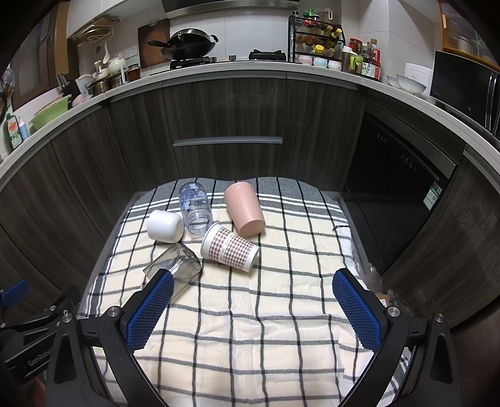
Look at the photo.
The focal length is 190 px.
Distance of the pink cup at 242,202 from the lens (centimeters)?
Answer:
I'd say 40.4 cm.
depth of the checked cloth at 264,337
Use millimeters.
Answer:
Somewhere near 267 mm.
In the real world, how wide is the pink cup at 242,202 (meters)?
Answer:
Best guess: 0.067 m.
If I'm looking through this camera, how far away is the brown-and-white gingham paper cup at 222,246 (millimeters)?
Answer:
331 mm or so.
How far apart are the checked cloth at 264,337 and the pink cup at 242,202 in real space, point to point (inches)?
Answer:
Looks like 10.4 in.
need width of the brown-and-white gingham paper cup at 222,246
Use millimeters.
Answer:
I'd put it at 57 mm.
